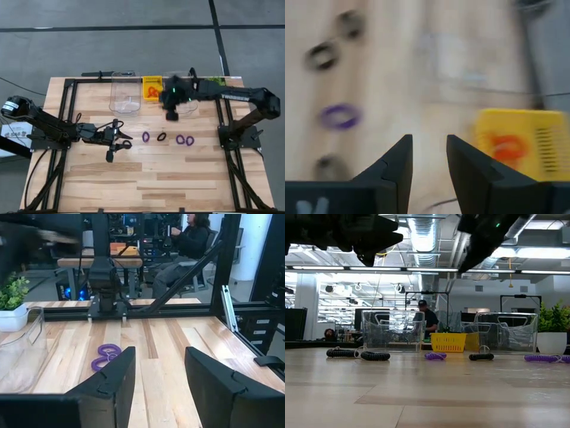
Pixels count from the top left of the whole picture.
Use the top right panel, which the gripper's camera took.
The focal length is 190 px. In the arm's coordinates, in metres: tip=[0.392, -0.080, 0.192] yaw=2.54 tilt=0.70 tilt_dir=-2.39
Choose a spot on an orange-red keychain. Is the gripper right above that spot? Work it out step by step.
Orange-red keychain: pixel (507, 147)
Where the gripper would land: (396, 161)
Gap right in the picture ≈ 0.189 m
Gap up in the picture ≈ 0.027 m
Picture right, in the arm's axes = (cos(yaw), sin(yaw)) = (cos(2.54), sin(2.54)) = (-0.824, 0.566)
Picture up, in the arm's axes = (-sin(yaw), cos(yaw)) = (-0.566, -0.824)
Move = gap right × picture right + gap up × picture up = 0.189 × (-0.824, 0.566) + 0.027 × (-0.566, -0.824) = (-0.171, 0.085) m
Goal = tip + move = (0.392, -0.080) + (-0.171, 0.085) = (0.221, 0.005) m
Length of the move = √((-0.171)² + 0.085²) = 0.191 m
Lined up (within 0.02 m)? 0.191 ≥ 0.02, so no
